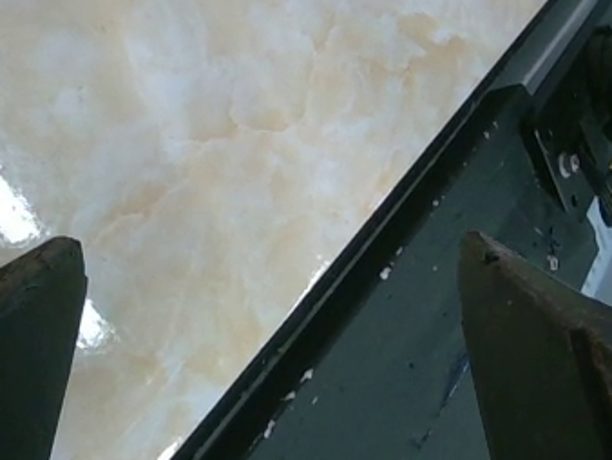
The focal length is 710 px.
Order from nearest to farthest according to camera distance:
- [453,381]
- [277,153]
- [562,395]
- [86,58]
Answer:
[562,395] < [86,58] < [277,153] < [453,381]

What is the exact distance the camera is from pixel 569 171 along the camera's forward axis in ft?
1.229

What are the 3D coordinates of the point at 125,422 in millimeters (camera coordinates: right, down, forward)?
(-49, 52, 195)

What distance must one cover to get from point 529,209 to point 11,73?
26.2cm

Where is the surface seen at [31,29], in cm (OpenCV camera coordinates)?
(-7.1, -5.1, 17.4)

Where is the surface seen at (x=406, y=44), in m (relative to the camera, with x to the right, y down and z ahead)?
(0.042, -0.078, 0.293)

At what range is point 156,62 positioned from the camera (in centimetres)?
20.2

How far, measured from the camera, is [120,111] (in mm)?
193

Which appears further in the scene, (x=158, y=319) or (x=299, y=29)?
(x=299, y=29)

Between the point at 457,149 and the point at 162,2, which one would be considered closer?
the point at 162,2

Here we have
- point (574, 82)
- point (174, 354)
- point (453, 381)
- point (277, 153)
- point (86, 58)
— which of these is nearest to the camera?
point (86, 58)

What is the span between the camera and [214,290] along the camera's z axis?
217mm

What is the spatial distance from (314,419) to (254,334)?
39 millimetres

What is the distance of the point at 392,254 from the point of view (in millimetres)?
281

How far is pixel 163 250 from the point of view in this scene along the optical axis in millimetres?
204

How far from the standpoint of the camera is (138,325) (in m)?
0.197

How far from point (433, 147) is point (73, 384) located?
0.184 meters

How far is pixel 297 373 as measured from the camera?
9.57 inches

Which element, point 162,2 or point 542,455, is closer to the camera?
point 542,455

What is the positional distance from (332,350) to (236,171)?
0.242 ft

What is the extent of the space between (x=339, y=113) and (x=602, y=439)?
18.8cm

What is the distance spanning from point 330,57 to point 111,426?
147mm

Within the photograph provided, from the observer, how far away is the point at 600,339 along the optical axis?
93 millimetres
